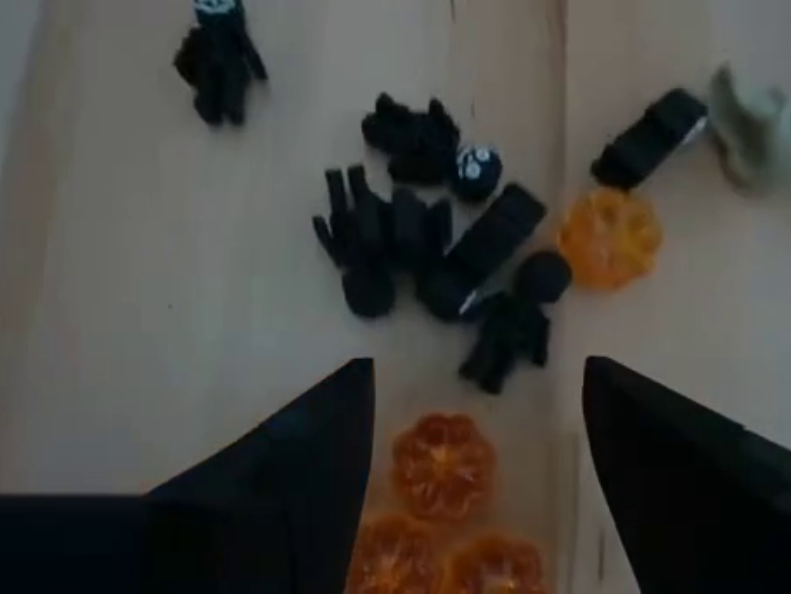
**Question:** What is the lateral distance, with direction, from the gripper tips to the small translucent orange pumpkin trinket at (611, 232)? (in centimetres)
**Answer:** That's 3.4 cm right.

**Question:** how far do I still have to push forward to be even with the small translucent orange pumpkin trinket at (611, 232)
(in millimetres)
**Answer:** Estimated 28 mm.

